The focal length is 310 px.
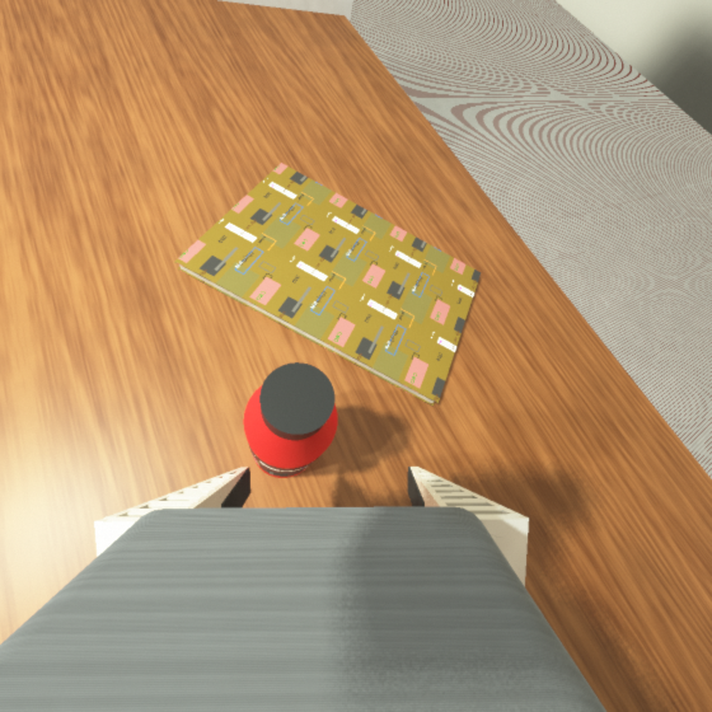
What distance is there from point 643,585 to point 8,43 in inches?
30.80

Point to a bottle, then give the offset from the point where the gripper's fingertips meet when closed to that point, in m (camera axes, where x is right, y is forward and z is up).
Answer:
(291, 415), offset (-0.014, -0.013, 0.030)

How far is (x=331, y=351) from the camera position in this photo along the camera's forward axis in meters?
0.267

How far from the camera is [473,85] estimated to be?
6.626ft

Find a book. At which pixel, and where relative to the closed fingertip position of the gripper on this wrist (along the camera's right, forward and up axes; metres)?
[340, 280], offset (-0.003, 0.154, 0.124)

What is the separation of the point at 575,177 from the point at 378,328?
226.8 centimetres

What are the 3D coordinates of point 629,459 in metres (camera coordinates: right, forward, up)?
(0.262, 0.298, -0.099)

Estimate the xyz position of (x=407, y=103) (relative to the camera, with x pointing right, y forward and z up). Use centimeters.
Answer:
(7.8, 47.4, 38.3)

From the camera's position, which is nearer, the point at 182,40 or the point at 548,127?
the point at 182,40

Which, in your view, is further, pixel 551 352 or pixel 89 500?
pixel 551 352

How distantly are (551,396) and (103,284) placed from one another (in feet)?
1.330

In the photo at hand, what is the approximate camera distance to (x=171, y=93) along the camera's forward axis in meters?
0.353

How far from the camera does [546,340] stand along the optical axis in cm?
33.7

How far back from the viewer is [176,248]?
10.71 inches

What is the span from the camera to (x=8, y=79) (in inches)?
11.96

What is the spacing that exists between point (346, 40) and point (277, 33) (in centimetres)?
11.7

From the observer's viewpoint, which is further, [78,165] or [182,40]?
[182,40]

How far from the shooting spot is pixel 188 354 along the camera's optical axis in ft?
0.777

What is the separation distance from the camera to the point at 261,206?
0.303m
